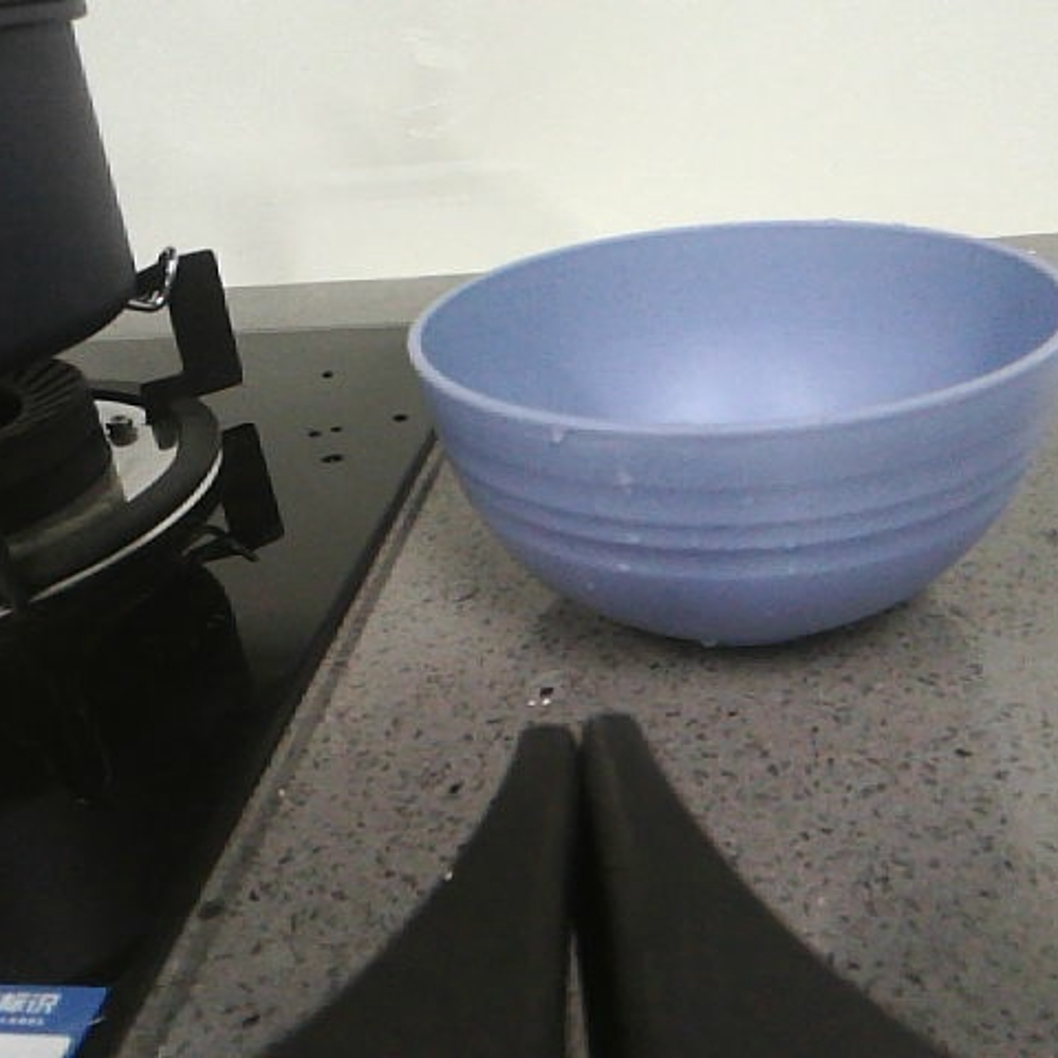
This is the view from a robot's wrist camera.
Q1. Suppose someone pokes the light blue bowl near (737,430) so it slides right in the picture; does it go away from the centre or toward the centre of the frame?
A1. away from the centre

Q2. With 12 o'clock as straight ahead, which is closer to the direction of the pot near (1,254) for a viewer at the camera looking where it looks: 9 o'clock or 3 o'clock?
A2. 9 o'clock

